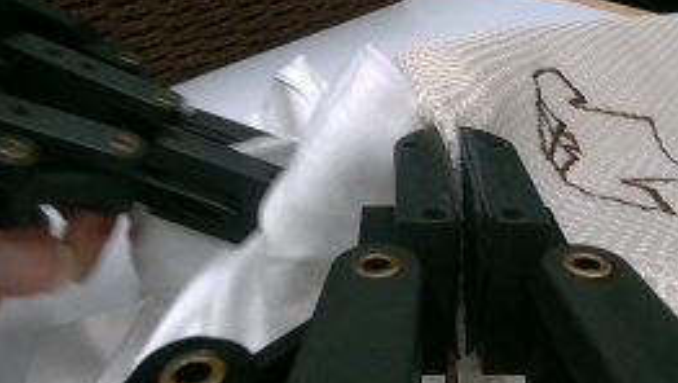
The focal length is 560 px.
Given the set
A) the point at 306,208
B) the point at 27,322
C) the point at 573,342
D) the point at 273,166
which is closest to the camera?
the point at 573,342

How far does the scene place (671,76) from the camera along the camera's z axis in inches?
8.23

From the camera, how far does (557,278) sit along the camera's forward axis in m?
0.066

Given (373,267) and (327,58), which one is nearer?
(373,267)

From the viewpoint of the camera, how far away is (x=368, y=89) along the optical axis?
0.146 meters

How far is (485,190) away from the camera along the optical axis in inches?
3.36

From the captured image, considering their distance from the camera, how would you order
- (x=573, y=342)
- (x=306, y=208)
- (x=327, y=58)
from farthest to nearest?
(x=327, y=58)
(x=306, y=208)
(x=573, y=342)

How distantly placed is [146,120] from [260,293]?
6.1cm

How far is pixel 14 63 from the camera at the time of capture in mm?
159

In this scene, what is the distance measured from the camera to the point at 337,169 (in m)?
0.135

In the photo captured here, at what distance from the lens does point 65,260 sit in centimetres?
15.7

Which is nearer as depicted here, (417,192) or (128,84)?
(417,192)

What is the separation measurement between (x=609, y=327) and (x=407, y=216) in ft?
0.105

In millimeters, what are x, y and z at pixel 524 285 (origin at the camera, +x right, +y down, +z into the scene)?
(26, 13, 76)

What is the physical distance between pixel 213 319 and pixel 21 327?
15.4 cm

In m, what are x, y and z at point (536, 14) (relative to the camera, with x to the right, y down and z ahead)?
(0.169, -0.151, 0.457)

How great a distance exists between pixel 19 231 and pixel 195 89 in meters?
0.259

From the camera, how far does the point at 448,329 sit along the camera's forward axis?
83 millimetres

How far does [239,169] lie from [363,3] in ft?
1.163

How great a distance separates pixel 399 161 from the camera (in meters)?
0.098

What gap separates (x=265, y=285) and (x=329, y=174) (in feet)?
0.101

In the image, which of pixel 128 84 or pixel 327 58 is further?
pixel 327 58

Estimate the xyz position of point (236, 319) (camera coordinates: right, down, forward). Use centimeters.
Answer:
(-2.3, 3.0, 13.8)
